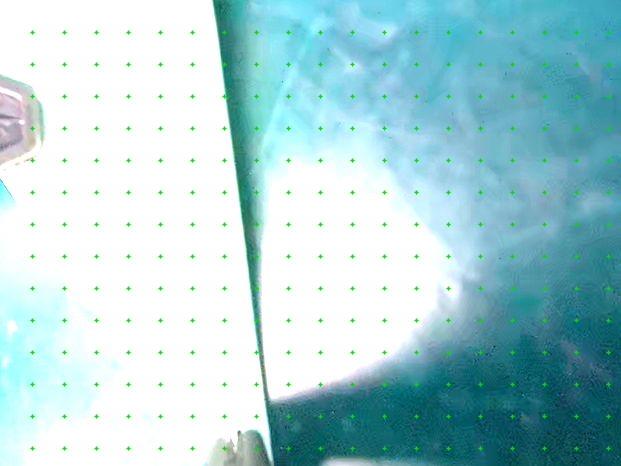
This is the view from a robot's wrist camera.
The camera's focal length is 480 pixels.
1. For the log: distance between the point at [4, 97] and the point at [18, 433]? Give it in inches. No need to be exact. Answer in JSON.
{"result_in": 4}
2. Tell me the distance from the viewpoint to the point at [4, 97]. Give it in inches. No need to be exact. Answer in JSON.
{"result_in": 4}
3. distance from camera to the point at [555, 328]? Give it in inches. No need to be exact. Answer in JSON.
{"result_in": 3}
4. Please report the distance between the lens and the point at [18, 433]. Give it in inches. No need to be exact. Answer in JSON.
{"result_in": 5}
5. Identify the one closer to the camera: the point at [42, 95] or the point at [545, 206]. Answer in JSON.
{"result": "point at [545, 206]"}
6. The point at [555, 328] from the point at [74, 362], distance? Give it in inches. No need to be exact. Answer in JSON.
{"result_in": 4}
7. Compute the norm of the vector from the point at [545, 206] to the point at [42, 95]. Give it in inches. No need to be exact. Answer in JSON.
{"result_in": 4}
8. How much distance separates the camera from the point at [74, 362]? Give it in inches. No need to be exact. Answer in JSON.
{"result_in": 5}
